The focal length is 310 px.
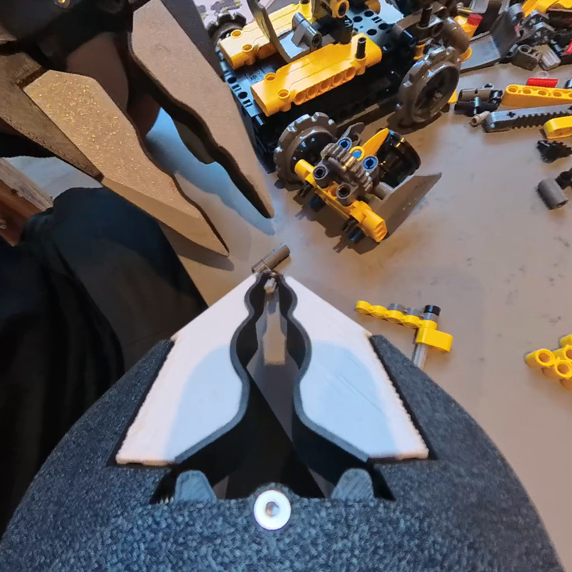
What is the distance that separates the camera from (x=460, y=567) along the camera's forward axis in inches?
1.70

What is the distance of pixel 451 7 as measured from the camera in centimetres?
20.6

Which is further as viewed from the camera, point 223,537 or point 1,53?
point 1,53

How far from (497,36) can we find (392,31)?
0.082 m

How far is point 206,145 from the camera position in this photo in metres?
0.158

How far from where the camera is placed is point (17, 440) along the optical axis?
17.4 cm

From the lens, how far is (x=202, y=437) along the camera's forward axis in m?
0.064

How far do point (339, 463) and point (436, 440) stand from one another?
0.84 inches

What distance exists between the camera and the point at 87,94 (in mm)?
132

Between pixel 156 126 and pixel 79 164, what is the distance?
5.15 inches

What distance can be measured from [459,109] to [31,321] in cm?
31.6

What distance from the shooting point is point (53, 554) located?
0.147 feet

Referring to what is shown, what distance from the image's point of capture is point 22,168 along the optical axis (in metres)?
1.233

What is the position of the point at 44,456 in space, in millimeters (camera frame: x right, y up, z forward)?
(-151, -107, 181)

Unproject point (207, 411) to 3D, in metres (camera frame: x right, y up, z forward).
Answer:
(-0.019, -0.029, 0.070)

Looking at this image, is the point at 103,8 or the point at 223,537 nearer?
the point at 223,537

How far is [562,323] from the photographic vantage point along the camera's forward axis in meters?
0.155

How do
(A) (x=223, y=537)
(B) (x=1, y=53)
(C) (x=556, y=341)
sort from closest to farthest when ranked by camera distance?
(A) (x=223, y=537) → (B) (x=1, y=53) → (C) (x=556, y=341)

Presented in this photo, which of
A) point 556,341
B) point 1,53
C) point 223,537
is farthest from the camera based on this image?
point 556,341

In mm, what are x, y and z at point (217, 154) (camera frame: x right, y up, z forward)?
(-35, 64, 159)

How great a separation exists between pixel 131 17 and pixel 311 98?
94 millimetres

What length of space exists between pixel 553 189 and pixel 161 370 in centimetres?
21.2
